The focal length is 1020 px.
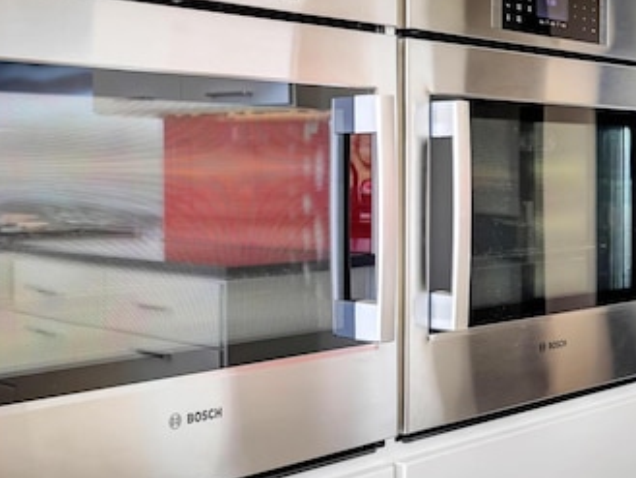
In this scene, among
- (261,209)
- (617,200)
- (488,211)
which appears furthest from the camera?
(617,200)

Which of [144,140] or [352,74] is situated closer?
[144,140]

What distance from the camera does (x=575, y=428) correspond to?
178 centimetres

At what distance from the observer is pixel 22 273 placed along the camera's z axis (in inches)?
40.1

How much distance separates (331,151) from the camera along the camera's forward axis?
4.38 feet

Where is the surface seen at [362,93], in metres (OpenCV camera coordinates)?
(0.06, -0.19, 1.37)

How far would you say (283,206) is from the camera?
128cm

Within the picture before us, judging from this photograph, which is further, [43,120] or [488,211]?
[488,211]

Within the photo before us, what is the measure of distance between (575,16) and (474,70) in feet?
1.00

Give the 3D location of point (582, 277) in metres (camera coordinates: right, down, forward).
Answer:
(0.45, 0.06, 1.76)

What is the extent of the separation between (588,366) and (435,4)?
2.32 feet

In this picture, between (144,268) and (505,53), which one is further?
(505,53)

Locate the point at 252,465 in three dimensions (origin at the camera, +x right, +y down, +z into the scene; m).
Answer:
(-0.08, 0.27, 1.26)

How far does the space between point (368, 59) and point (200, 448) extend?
0.55 m

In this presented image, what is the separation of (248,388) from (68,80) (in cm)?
44

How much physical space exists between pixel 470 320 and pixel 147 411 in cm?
58

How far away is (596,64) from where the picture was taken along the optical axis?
69.2 inches

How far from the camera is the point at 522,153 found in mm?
1618

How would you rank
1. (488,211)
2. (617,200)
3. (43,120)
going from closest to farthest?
1. (43,120)
2. (488,211)
3. (617,200)

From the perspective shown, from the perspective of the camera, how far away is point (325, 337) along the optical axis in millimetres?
1354

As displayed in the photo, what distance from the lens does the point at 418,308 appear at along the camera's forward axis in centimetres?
145

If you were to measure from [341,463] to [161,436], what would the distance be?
0.33 meters

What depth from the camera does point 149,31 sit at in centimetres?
111
